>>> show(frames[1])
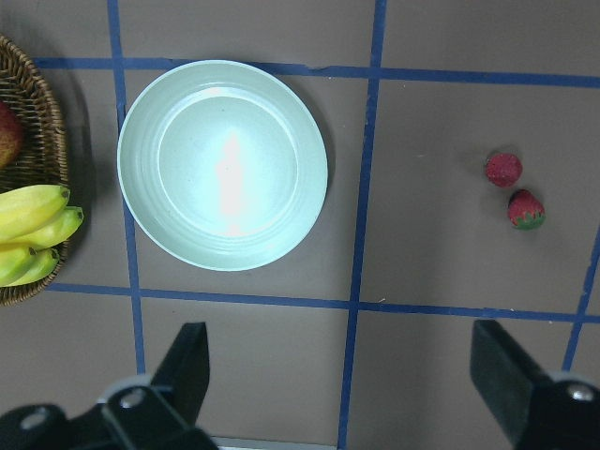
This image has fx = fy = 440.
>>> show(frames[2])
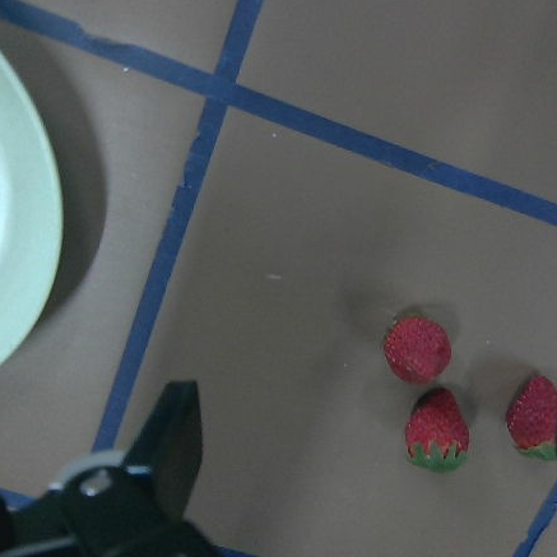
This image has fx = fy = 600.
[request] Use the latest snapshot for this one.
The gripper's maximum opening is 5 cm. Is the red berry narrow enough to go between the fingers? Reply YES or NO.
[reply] YES
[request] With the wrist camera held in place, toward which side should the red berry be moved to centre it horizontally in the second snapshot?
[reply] left
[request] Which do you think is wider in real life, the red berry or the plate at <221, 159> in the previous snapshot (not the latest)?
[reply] plate
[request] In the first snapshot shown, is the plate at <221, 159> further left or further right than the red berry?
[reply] left
